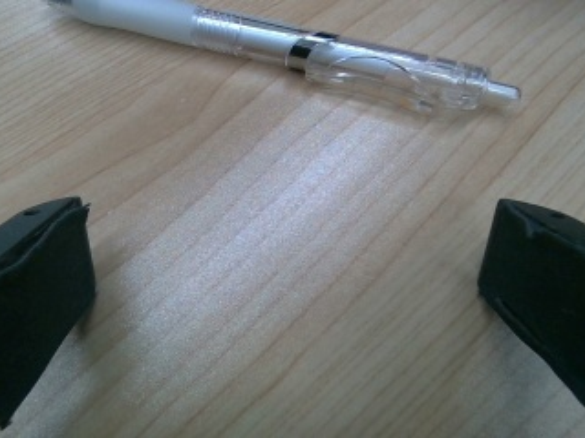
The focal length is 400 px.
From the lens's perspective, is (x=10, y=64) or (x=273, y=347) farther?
(x=10, y=64)

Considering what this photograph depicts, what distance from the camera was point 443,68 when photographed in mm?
115

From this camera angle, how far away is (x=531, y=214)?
0.078 metres

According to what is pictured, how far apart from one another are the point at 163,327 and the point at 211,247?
2.2 centimetres

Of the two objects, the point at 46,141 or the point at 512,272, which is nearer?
the point at 512,272

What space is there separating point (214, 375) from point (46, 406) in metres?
0.037

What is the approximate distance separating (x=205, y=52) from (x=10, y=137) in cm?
6.2

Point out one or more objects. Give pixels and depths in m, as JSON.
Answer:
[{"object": "pen", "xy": [286, 44], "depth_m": 0.115}]

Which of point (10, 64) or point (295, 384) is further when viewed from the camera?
point (10, 64)

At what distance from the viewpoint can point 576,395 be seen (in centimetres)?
7.0

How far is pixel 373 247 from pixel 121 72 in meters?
0.090

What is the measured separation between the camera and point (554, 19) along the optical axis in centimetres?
14.0

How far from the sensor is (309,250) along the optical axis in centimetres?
10.0

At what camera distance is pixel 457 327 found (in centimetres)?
9.6

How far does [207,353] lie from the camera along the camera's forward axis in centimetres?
8.8

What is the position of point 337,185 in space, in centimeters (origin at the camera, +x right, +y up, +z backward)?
(1.2, 0.9, -10.8)

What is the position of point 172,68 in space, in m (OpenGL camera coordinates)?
(-0.037, 0.046, -0.119)

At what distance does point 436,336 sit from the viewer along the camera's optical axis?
0.095 metres
